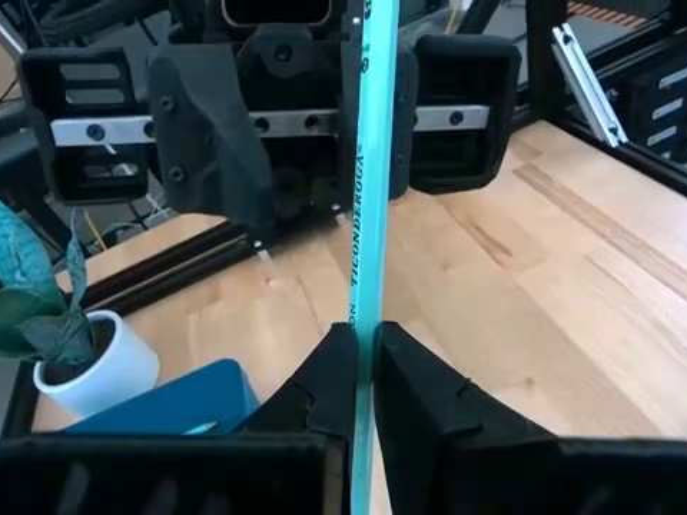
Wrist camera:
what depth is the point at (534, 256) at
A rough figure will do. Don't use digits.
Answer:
forty-six centimetres
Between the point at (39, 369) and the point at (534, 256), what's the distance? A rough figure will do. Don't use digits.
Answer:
fifty centimetres
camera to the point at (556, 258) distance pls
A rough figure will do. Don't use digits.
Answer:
forty-five centimetres
